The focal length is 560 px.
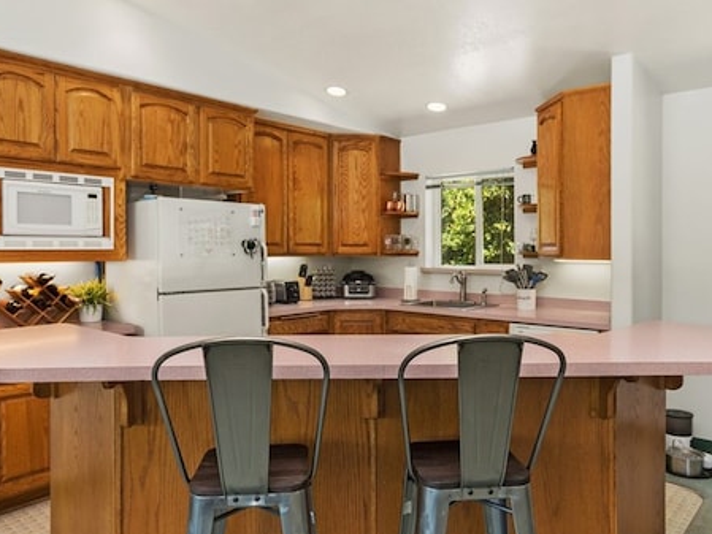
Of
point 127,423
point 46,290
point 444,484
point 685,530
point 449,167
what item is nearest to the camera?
point 444,484

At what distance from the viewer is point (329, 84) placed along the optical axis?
4328 millimetres

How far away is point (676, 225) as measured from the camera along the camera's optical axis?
377 centimetres

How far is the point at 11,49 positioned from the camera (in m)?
3.00

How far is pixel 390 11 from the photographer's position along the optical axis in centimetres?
316

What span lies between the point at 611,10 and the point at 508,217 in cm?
200

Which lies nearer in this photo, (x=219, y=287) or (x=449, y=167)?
(x=219, y=287)

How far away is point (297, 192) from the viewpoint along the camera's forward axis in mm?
4727

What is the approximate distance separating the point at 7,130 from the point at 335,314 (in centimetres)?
251

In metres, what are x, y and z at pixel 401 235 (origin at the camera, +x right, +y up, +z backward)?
(0.43, 0.30, -5.20)

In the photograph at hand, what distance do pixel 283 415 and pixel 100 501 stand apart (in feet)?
2.26

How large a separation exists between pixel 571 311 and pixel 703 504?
5.05 feet

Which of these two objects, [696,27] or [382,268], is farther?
[382,268]

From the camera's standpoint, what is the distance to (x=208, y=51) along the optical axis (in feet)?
12.7

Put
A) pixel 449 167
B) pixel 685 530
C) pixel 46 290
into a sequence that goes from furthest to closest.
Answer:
pixel 449 167, pixel 46 290, pixel 685 530

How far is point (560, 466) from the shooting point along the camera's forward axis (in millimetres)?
1870

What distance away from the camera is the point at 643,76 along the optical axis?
135 inches

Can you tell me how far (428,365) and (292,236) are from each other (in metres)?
3.26

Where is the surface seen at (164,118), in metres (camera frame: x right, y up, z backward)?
(-1.25, 0.97, -3.66)

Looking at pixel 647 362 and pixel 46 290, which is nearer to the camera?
pixel 647 362

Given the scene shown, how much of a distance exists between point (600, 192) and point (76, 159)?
10.5 feet

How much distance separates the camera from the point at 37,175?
3127 millimetres

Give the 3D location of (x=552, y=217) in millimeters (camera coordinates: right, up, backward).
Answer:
(1351, 337, -3770)
